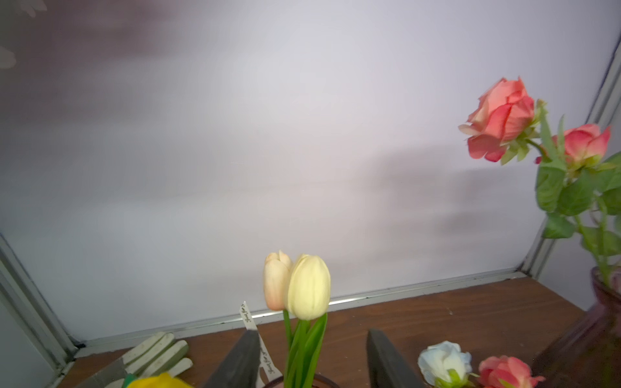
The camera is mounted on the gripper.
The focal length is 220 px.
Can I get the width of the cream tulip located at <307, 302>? Approx. 0.031 metres
